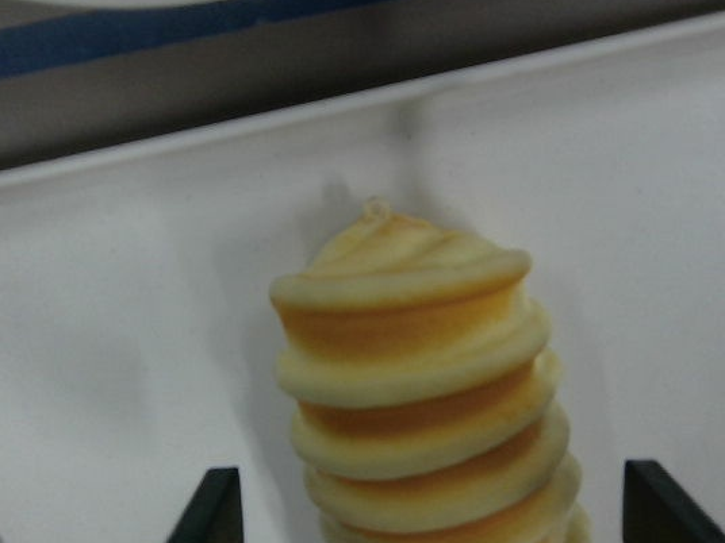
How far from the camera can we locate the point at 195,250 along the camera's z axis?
0.16 meters

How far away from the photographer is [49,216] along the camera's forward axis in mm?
152

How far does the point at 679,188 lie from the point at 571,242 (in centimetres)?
3.0

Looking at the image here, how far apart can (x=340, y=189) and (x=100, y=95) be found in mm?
58

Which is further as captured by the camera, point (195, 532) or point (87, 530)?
point (87, 530)

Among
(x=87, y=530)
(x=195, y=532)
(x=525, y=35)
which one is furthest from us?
(x=87, y=530)

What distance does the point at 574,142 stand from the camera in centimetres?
15.0

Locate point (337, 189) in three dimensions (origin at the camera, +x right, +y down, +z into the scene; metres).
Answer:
(-0.006, -0.020, 0.153)

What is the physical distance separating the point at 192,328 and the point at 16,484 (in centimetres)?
7.2

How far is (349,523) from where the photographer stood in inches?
5.71

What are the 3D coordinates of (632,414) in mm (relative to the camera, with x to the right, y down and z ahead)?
(79, 42, 182)

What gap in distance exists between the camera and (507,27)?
0.463 ft

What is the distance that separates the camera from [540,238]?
16.0 centimetres

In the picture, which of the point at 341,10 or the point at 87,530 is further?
the point at 87,530

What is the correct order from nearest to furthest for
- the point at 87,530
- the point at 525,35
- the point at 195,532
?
the point at 195,532 → the point at 525,35 → the point at 87,530

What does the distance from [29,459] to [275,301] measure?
0.316 feet

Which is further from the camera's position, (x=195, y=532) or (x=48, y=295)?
(x=48, y=295)

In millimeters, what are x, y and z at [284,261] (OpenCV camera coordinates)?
(-20, -3, 159)

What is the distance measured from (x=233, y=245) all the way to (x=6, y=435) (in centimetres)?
8.5

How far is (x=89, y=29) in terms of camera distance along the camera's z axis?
13.8cm

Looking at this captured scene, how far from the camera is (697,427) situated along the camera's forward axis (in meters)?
0.18

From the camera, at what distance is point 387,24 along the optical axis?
140 mm

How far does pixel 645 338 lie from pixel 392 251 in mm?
85
